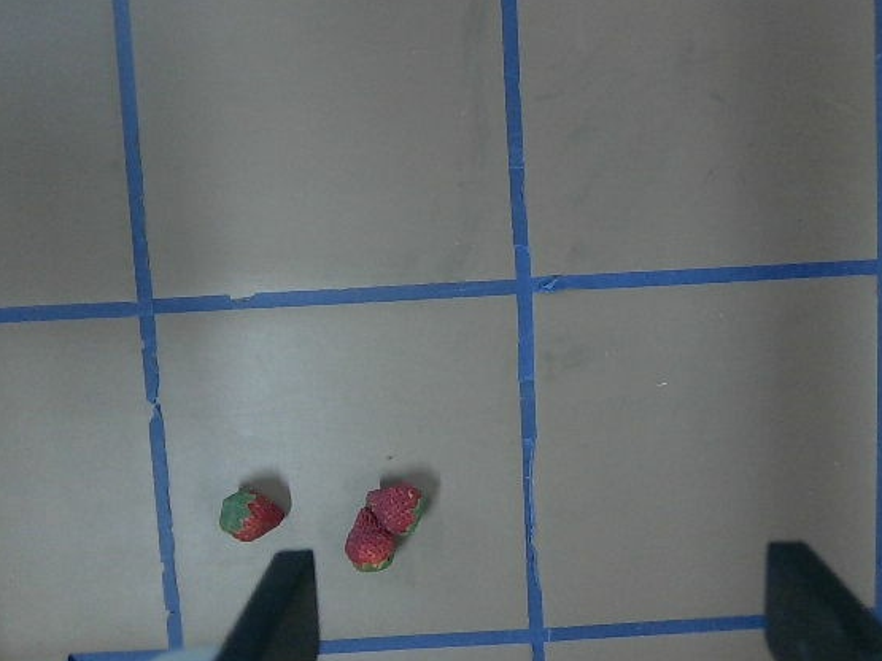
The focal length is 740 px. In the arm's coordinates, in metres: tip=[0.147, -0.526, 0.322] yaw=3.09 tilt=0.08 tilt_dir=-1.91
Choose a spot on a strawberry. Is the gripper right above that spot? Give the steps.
Strawberry: at (250, 514)
Going straight down, the gripper lands at: (493, 373)
Gap right in the image ≈ -0.155 m
Gap up in the image ≈ -0.082 m
Image right, in the arm's axes = (cos(yaw), sin(yaw)) = (cos(3.09), sin(3.09)) = (-0.999, 0.052)
Image up, in the arm's axes = (-sin(yaw), cos(yaw)) = (-0.052, -0.999)
Move = gap right * image right + gap up * image up = -0.155 * (-0.999, 0.052) + (-0.082) * (-0.052, -0.999) = (0.159, 0.074) m
Goal = tip + move = (0.147, -0.526) + (0.159, 0.074) = (0.306, -0.452) m
Length of the move = sqrt(0.159^2 + 0.074^2) = 0.175 m
Lined up (within 0.02 m)? 0.175 >= 0.02, so no
